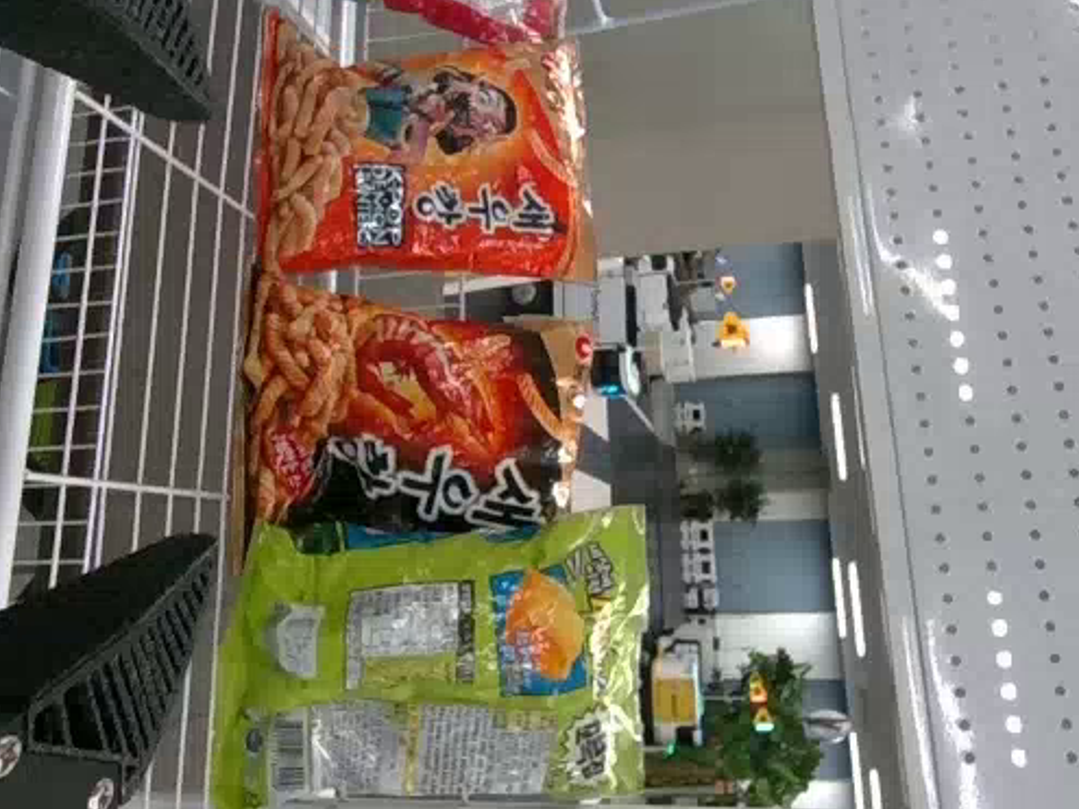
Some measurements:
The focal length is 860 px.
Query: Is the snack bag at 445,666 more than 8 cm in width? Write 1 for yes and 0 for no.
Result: 1
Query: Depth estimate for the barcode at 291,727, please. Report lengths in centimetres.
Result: 44.3
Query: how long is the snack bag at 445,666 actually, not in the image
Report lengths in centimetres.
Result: 22.8
